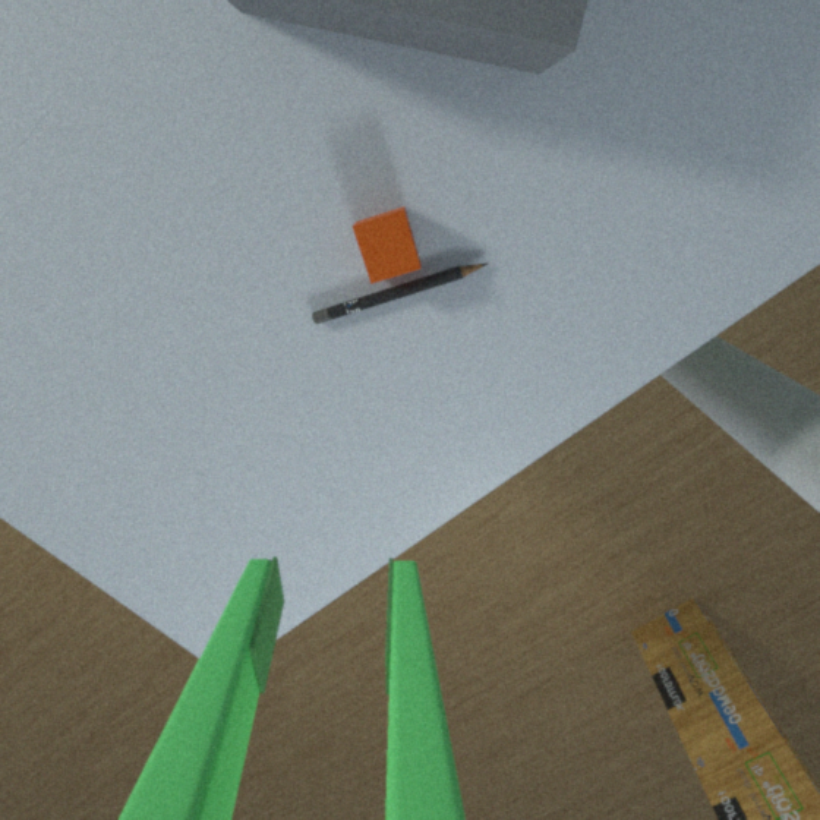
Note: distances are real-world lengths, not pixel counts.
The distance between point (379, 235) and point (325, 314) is 2.8 inches.
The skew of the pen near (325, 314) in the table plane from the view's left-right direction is 18°.
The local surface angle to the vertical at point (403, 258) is 90°.
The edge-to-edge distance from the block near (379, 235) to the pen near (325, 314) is 0.4 inches.
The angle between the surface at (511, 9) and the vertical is 90°.
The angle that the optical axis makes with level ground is 65°.
